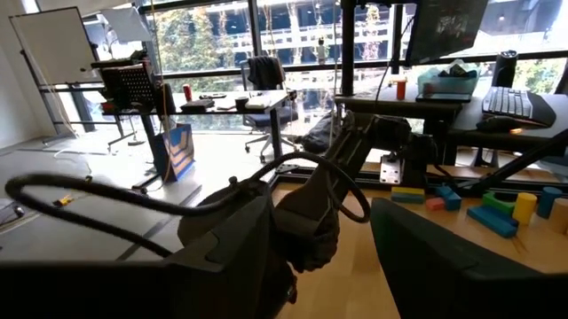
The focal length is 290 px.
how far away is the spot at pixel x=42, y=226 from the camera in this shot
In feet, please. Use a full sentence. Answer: The spot at pixel x=42, y=226 lies at roughly 7.6 feet from the camera.
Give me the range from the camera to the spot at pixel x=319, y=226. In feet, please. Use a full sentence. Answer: The spot at pixel x=319, y=226 is at a depth of 0.9 feet.
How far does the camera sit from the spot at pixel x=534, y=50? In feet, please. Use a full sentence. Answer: From the lens, the spot at pixel x=534, y=50 is about 9.1 feet away.
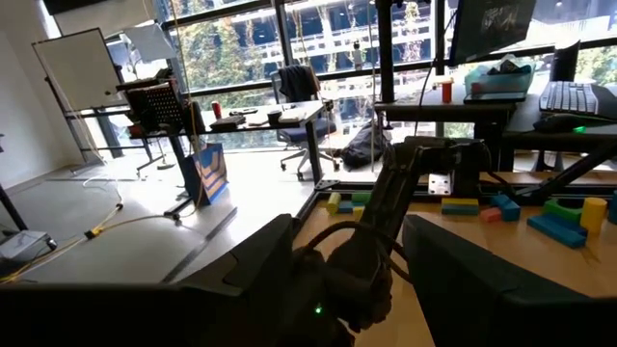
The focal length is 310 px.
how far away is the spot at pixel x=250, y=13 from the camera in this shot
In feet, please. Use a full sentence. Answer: The spot at pixel x=250, y=13 lies at roughly 11.3 feet from the camera.
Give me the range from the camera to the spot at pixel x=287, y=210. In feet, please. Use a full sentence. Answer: The spot at pixel x=287, y=210 is at a depth of 8.8 feet.
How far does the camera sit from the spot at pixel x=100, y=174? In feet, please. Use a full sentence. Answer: From the lens, the spot at pixel x=100, y=174 is about 13.6 feet away.
